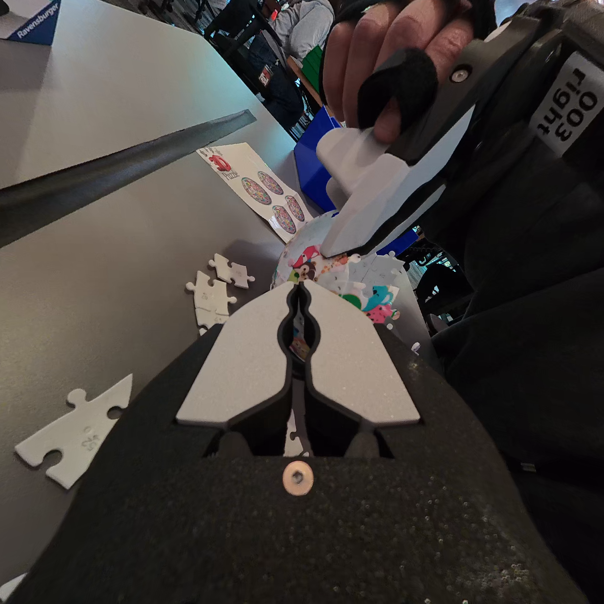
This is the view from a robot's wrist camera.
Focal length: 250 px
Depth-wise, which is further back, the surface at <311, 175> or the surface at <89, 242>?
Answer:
The surface at <311, 175>
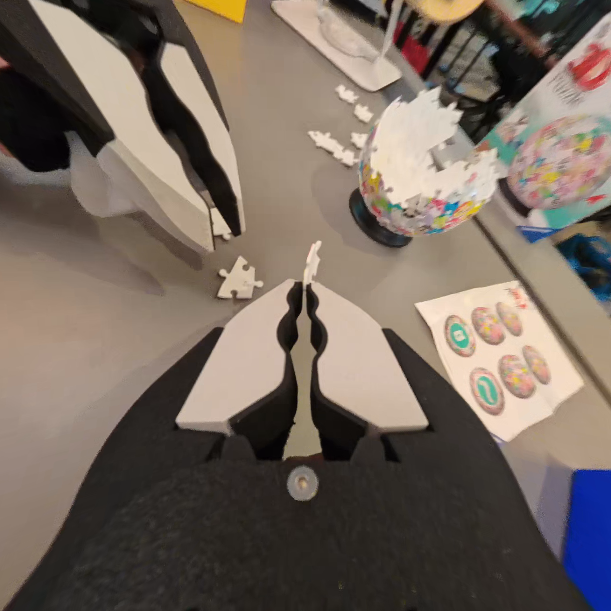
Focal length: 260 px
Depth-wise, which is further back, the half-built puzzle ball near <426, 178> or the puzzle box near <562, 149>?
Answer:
The puzzle box
